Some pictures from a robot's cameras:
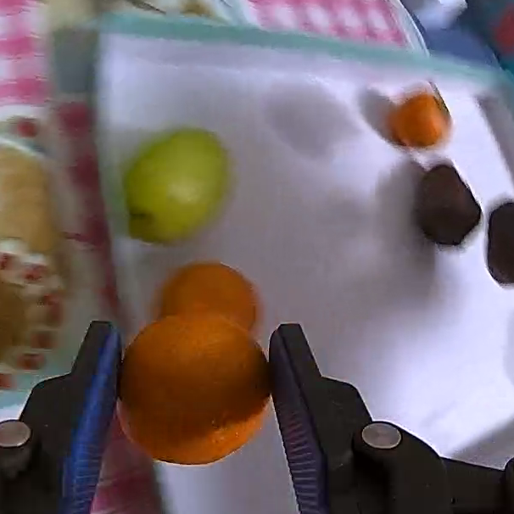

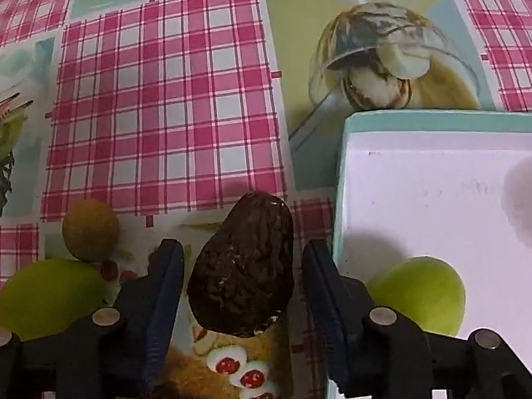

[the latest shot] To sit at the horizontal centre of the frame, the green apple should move left.
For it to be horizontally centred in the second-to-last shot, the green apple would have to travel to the right.
